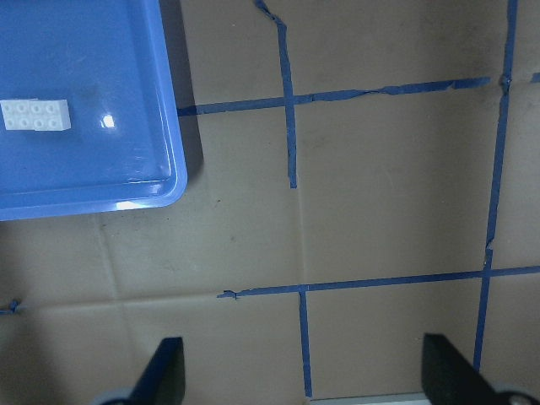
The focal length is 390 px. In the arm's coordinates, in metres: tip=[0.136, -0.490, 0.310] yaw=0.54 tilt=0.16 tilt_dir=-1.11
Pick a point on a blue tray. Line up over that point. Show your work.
Blue tray: at (93, 54)
Where the gripper would land: (285, 179)
Offset right in the image ≈ -0.207 m
Offset up in the image ≈ 0.144 m
Image right, in the arm's axes = (cos(yaw), sin(yaw)) = (cos(0.54), sin(0.54)) = (0.858, 0.514)
Image up, in the arm's axes = (-sin(yaw), cos(yaw)) = (-0.514, 0.858)
Move = offset right × image right + offset up × image up = -0.207 × (0.858, 0.514) + 0.144 × (-0.514, 0.858) = (-0.252, 0.017) m
New position = tip + move = (0.136, -0.490) + (-0.252, 0.017) = (-0.116, -0.473) m
Distance to move = √((-0.252)² + 0.017²) = 0.253 m
Lined up to begin with (within 0.02 m)? 0.253 ≥ 0.02, so no
